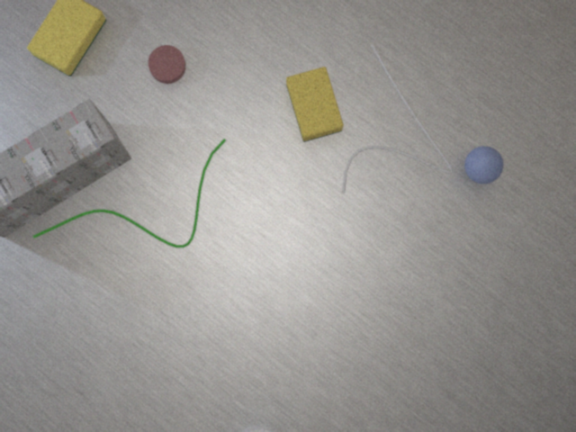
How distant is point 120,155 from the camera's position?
1.26 meters

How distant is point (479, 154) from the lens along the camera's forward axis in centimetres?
126.4

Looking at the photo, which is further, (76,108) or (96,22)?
(96,22)

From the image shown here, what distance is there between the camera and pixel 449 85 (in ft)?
4.37

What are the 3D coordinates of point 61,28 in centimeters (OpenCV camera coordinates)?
(-34.0, -28.2, 130.0)

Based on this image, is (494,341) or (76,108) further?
(494,341)

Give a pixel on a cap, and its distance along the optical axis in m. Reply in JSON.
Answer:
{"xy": [166, 64], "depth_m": 1.312}

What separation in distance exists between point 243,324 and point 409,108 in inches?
16.26

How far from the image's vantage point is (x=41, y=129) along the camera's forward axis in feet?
3.85

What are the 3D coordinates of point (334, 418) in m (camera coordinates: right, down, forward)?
(0.068, 0.296, 1.263)

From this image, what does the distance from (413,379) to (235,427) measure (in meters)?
0.27

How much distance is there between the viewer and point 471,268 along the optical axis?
50.93 inches

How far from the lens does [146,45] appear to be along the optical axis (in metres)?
1.34

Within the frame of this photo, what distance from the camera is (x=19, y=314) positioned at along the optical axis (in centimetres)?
127.9

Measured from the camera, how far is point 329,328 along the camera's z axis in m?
1.28

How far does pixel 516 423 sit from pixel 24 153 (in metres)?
0.80

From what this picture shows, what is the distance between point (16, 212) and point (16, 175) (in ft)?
0.24
